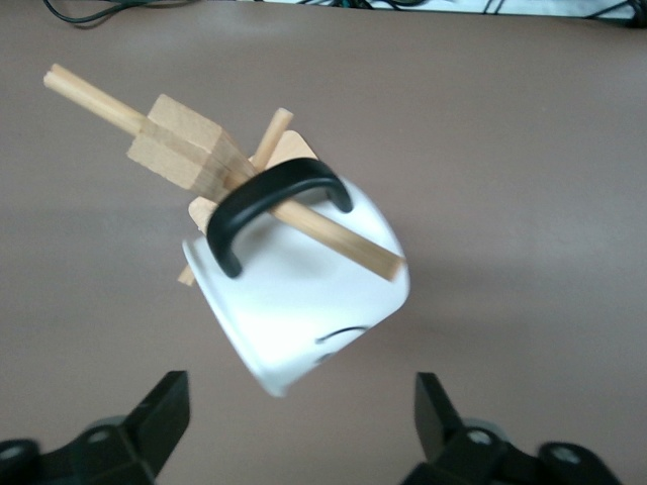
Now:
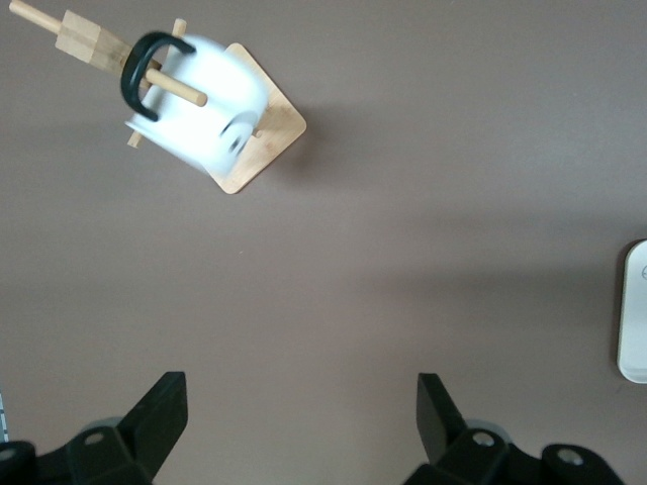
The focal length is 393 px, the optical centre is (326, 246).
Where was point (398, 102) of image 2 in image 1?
[481, 213]
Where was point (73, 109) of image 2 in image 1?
[69, 192]
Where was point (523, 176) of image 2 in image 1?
[624, 307]
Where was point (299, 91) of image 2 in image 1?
[364, 192]
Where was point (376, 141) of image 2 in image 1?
[454, 257]
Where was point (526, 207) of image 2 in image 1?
[629, 345]
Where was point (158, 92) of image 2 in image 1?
[276, 229]
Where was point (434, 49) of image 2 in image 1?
[522, 156]
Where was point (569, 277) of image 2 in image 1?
out of view
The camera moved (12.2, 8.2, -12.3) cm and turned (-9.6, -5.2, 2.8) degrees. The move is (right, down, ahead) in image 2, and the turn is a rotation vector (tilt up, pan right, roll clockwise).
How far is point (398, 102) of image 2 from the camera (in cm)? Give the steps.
Match in image 1: (481, 213)
Lens distortion: small
With the camera's turn undone = (481, 213) rotated by (9.6, 5.2, -2.8) degrees = (526, 133)
Parallax in x = 526 - 398 = 128 px
Pixels from centre = 526 - 326 = 200 px
Depth = (focal length * move right - pixels from centre * move ahead) / parallax = (393 * 12.2 - 200 * (-12.3)) / 128 = (4794.6 - (-2460)) / 128 = 7254.6 / 128 = 56.7 cm
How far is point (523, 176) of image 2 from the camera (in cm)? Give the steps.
Match in image 1: (624, 307)
Lens distortion: small
With the camera's turn undone = (624, 307) rotated by (9.6, 5.2, -2.8) degrees = (683, 226)
Parallax in x = 683 - 523 = 160 px
Pixels from centre = 683 - 326 = 357 px
Depth = (focal length * move right - pixels from centre * move ahead) / parallax = (393 * 12.2 - 357 * (-12.3)) / 160 = (4794.6 - (-4391.1)) / 160 = 9185.7 / 160 = 57.4 cm
